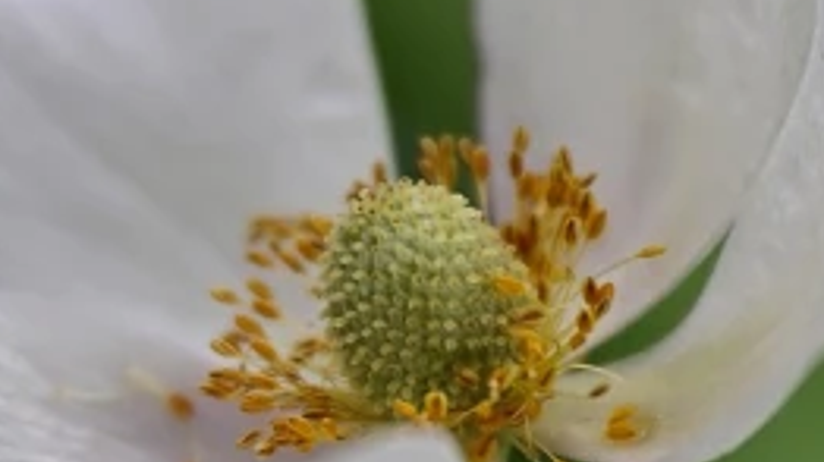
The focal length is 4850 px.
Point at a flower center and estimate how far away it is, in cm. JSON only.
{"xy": [423, 309], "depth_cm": 16.2}
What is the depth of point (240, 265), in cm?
17.4
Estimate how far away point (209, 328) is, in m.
0.173
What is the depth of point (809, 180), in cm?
14.7
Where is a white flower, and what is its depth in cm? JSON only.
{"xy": [237, 199], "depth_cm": 17.4}
